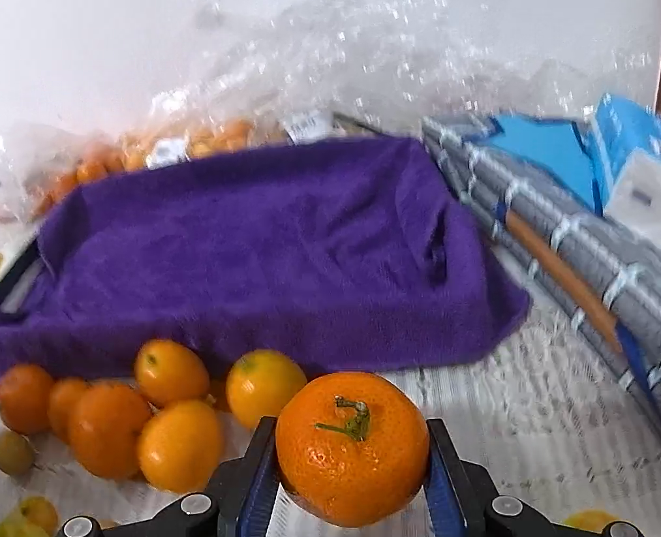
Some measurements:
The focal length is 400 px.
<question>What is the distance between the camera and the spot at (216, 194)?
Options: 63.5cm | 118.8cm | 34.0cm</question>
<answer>34.0cm</answer>
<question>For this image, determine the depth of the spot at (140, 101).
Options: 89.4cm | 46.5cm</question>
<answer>46.5cm</answer>
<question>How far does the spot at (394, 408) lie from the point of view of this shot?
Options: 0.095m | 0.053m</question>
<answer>0.095m</answer>
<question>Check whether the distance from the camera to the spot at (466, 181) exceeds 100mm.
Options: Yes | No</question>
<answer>Yes</answer>
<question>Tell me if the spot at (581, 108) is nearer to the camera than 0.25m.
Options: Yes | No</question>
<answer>No</answer>
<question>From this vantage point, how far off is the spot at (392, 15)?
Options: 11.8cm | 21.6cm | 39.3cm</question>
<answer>39.3cm</answer>
